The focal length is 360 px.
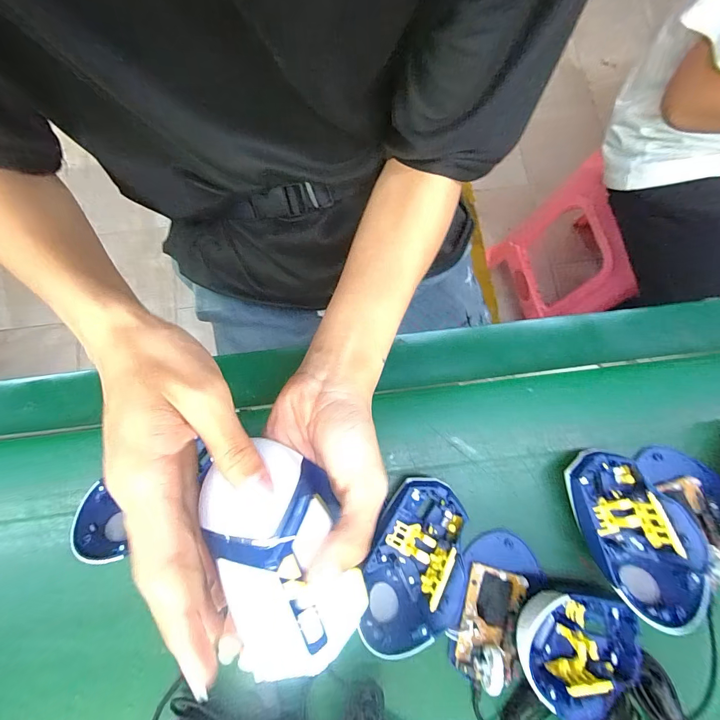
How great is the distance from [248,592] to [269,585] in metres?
0.011

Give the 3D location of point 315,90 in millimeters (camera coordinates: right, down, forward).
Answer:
(-28, -171, 228)

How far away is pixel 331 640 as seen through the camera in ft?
0.614

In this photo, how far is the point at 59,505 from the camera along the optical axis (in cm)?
30.7

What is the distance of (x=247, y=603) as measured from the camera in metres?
0.175

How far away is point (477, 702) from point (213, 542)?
256 millimetres

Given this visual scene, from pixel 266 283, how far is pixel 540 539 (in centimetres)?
34.8

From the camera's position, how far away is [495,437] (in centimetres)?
31.8

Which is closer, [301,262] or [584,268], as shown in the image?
[301,262]

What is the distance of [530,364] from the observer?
1.069 feet

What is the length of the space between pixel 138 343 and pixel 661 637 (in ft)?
1.421

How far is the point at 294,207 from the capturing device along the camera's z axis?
0.332 meters

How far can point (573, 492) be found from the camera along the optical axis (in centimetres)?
28.5

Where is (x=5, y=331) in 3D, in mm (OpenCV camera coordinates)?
(-1065, -87, 1081)

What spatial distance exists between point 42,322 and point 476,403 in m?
1.337

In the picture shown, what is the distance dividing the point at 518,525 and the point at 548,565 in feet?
0.122

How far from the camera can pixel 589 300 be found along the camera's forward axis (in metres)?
0.766

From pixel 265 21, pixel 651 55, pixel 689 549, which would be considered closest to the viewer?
pixel 265 21

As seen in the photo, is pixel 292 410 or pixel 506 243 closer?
pixel 292 410

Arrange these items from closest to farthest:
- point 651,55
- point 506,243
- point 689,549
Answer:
point 689,549, point 651,55, point 506,243

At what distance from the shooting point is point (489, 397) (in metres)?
0.329

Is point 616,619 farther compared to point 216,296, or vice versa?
point 216,296

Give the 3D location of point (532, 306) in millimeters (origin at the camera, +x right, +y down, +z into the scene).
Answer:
(447, -140, 930)
